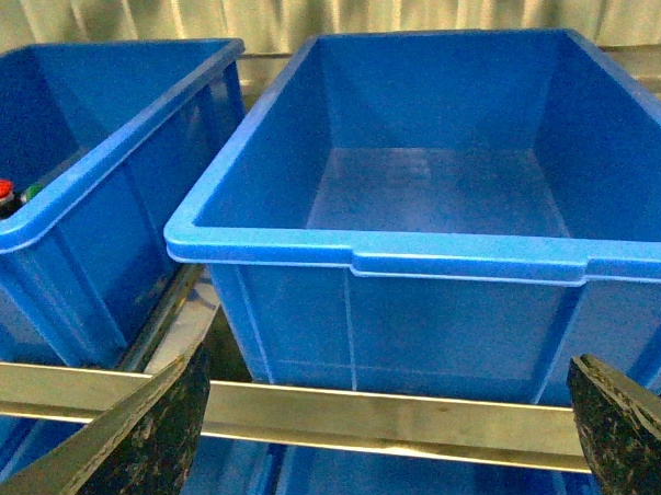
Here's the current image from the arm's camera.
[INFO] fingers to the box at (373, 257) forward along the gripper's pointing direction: 126 mm
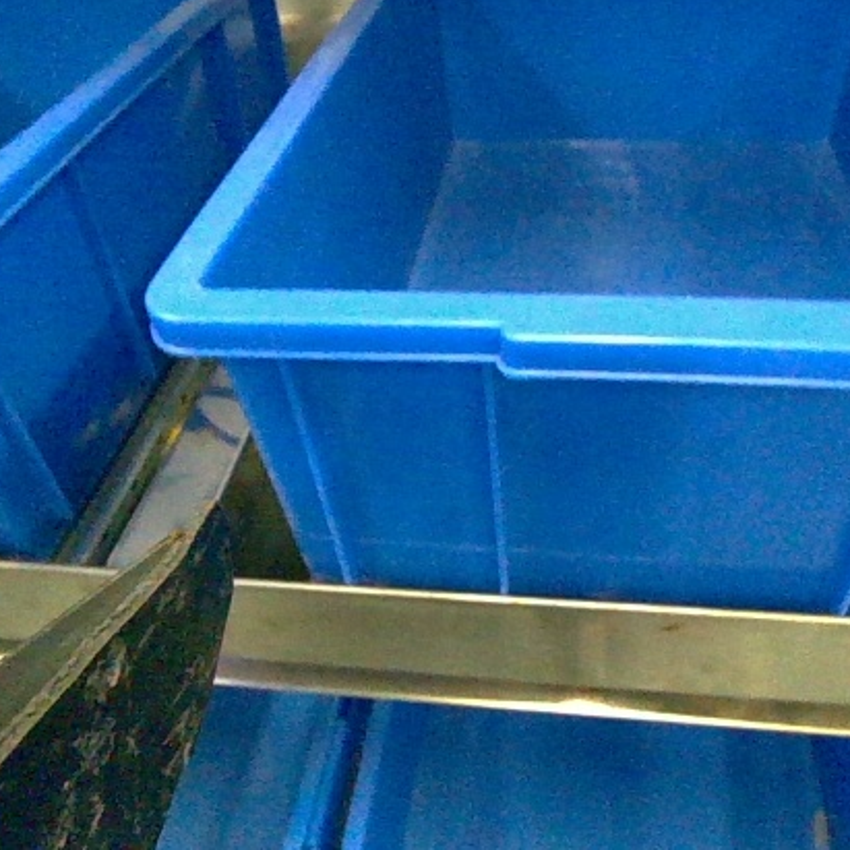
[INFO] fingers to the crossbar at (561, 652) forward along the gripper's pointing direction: 155 mm
